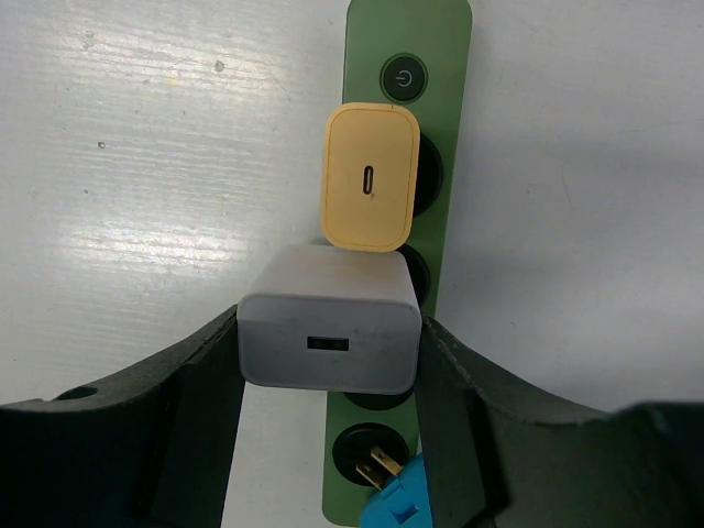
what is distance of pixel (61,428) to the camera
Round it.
5 centimeters
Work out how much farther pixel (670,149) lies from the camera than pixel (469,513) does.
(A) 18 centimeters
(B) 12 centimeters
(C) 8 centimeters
(B) 12 centimeters
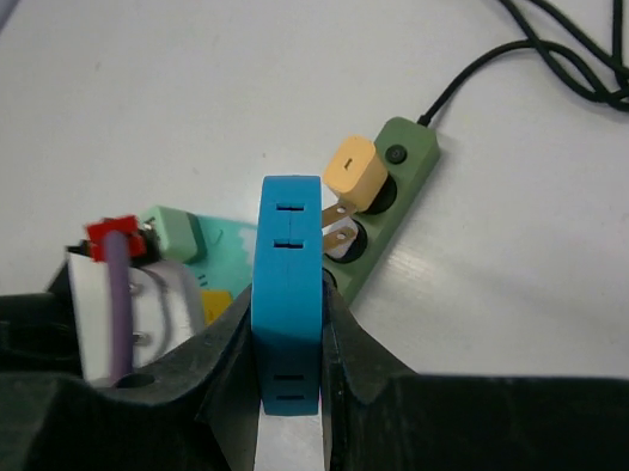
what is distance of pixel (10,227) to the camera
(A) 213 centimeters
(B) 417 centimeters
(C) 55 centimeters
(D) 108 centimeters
(C) 55 centimeters
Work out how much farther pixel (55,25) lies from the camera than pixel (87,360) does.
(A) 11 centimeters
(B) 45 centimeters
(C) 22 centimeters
(B) 45 centimeters
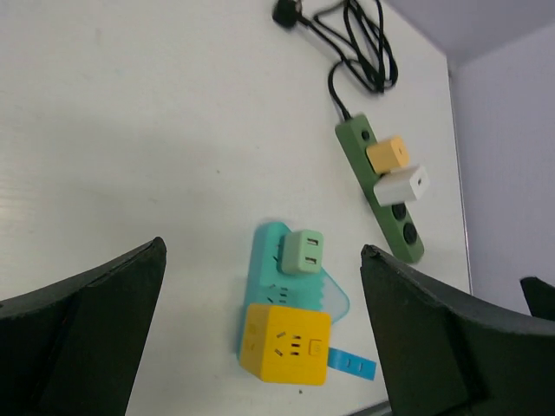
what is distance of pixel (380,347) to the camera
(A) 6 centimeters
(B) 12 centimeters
(B) 12 centimeters
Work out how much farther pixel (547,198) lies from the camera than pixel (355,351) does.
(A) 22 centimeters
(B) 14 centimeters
(A) 22 centimeters
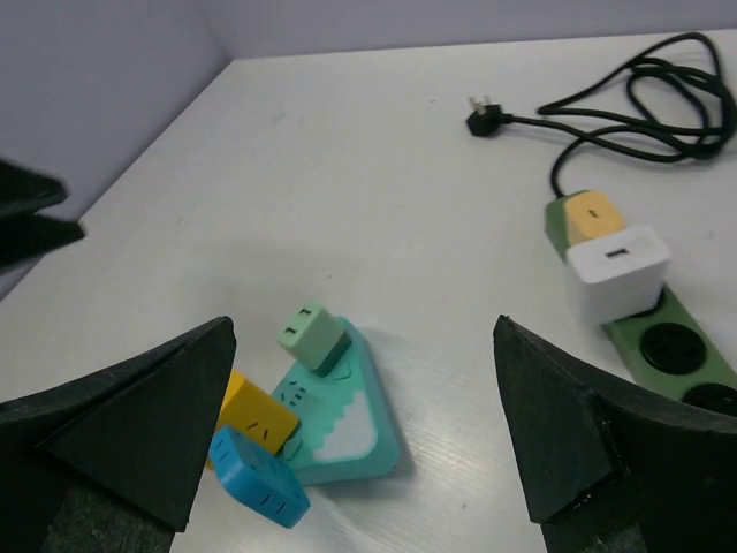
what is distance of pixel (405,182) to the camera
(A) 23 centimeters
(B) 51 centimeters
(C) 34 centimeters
(B) 51 centimeters
